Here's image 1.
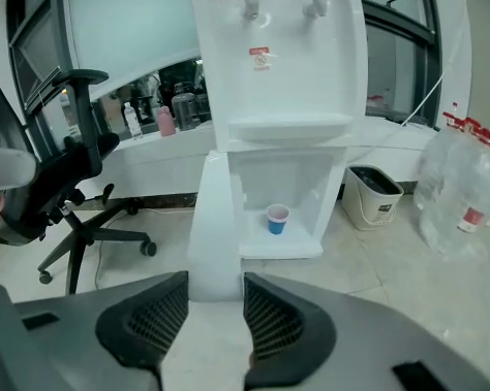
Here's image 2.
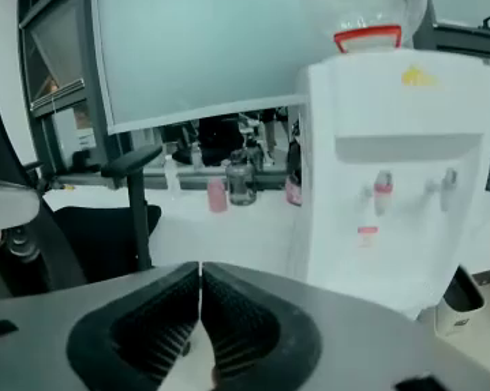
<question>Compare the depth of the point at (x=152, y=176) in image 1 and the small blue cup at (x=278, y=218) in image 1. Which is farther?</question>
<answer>the point at (x=152, y=176) in image 1</answer>
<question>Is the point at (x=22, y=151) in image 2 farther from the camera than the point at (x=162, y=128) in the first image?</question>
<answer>yep</answer>
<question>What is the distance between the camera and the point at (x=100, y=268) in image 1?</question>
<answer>about 18.6 in</answer>
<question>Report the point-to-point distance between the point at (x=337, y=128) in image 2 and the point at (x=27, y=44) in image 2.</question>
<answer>about 86.4 in</answer>
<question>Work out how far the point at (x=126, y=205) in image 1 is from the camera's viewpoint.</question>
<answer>about 28.3 in</answer>
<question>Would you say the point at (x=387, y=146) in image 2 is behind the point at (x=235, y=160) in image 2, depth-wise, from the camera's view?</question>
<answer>nope</answer>
